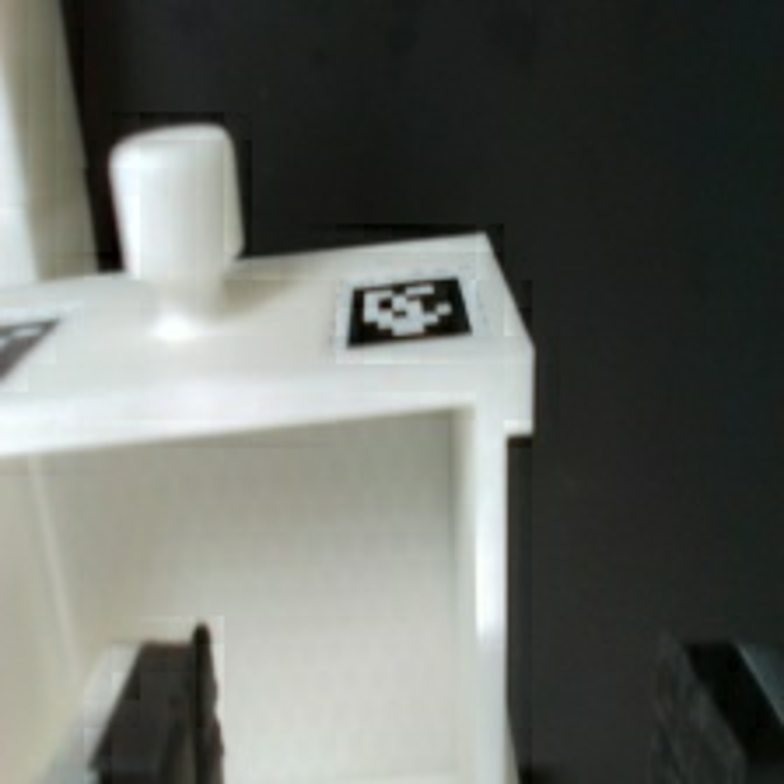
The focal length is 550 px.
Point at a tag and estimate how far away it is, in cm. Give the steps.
Location: (411, 309)
Opposite edges: (352, 316), (463, 305)
Size in the image = sqrt((463 - 352)^2 + (316 - 305)^2) = 112 px
Actual size: about 1.9 cm
Distance = focal length * actual size / size in the image = 550 * 1.9 / 112 = 9.3 cm
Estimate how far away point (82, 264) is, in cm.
16.0
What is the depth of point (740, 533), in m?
0.191
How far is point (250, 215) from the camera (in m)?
0.167
